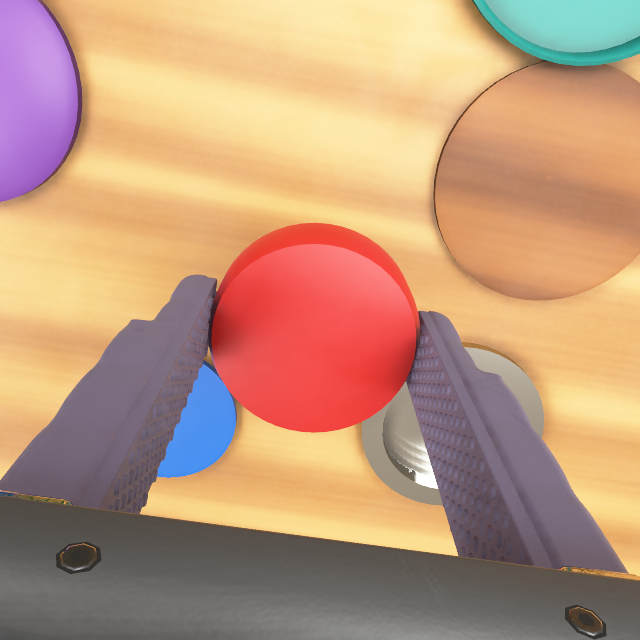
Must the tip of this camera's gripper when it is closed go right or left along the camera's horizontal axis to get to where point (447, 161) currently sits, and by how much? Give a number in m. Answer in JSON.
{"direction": "right", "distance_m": 0.055}

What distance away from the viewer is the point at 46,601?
0.06m

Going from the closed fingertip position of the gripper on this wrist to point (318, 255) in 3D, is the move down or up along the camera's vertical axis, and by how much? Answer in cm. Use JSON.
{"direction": "up", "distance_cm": 2.1}

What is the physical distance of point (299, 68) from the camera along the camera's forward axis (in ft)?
0.80

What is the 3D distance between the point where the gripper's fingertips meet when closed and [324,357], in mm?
20

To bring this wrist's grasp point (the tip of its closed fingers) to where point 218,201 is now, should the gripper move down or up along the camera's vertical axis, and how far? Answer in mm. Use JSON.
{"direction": "up", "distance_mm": 53}

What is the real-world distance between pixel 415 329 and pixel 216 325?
62 millimetres

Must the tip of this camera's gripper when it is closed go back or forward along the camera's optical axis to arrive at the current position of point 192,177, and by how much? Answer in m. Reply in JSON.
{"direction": "forward", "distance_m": 0.051}

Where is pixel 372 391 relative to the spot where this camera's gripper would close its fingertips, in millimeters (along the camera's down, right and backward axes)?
(21, 19, 12)

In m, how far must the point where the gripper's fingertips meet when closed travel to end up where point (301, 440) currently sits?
0.11

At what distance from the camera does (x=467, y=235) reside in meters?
0.26

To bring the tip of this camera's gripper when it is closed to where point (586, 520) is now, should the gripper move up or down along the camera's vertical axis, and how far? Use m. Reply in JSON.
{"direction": "down", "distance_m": 0.033}

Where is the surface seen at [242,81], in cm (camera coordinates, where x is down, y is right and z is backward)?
(-9.6, -3.1, -24.6)

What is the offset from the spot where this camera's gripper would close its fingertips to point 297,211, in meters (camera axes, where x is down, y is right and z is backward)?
(-0.049, -0.007, -0.057)

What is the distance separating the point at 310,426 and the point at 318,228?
6.5 centimetres

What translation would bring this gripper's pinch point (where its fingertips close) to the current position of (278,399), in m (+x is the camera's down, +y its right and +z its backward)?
(0.023, -0.011, 0.011)

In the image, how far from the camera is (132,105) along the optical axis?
24.9cm

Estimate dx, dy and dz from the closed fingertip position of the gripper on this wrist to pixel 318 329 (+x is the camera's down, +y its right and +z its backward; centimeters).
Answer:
(0.1, 0.2, 2.0)

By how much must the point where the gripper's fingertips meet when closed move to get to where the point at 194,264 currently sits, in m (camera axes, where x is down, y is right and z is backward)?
(-0.027, -0.054, -0.065)

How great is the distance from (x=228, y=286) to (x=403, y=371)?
6.1cm
